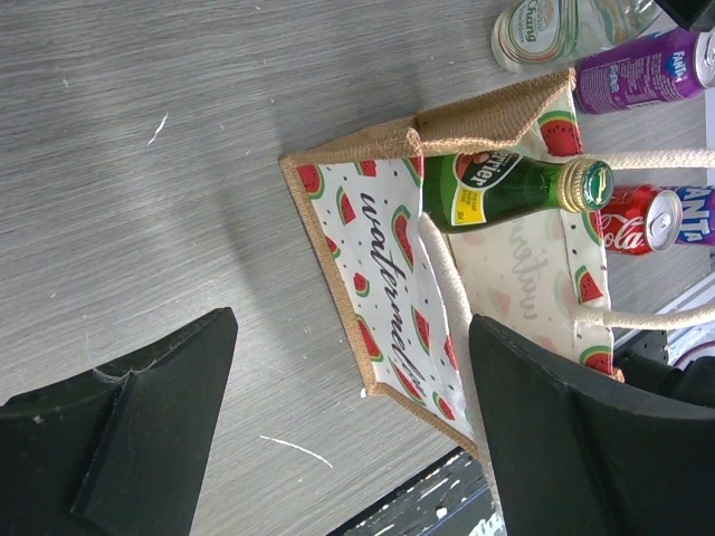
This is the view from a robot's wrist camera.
tcp to the green bottle at pixel column 485, row 189 along the approach axis, how far
Give it in millimeters. Roughly 125 mm.
am i left of the Chang bottle at pixel column 537, row 32
(Y/N) Y
What distance is the Coke can at pixel column 641, row 218 from the camera at? Give it in millimeters. I'd estimate 366 mm.
How far should the hand move laterally to line up with the green bottle at pixel column 485, row 189? Give it in millimeters. Approximately 79 mm right.
How far forward along the gripper's pointing direction does the Chang bottle at pixel column 537, row 32 sit relative to the gripper's fingertips? Give it in millimeters. 292 mm forward.
